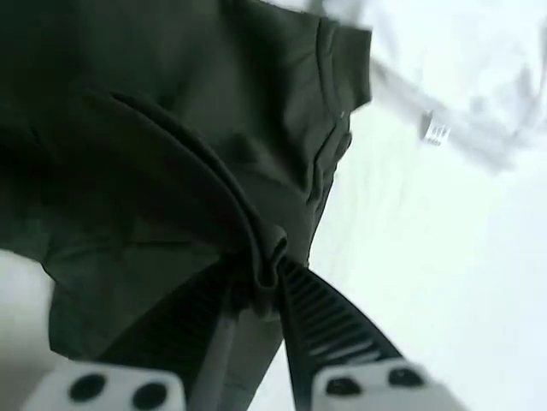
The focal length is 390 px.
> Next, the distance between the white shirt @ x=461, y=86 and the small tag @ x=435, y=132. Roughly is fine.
I'd say 32 millimetres.
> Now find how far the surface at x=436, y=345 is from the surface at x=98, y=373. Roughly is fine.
About 224 millimetres.
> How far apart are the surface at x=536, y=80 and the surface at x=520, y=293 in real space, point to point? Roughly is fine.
It comes to 136 millimetres.
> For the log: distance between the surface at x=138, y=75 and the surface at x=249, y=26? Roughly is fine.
Looks like 59 millimetres.
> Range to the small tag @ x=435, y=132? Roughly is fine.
Estimated at 236 millimetres.
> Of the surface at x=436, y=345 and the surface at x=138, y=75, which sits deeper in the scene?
The more distant is the surface at x=436, y=345.
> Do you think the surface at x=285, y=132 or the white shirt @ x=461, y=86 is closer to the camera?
The surface at x=285, y=132 is the nearer one.
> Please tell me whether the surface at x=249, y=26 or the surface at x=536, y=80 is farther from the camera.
It's the surface at x=536, y=80.
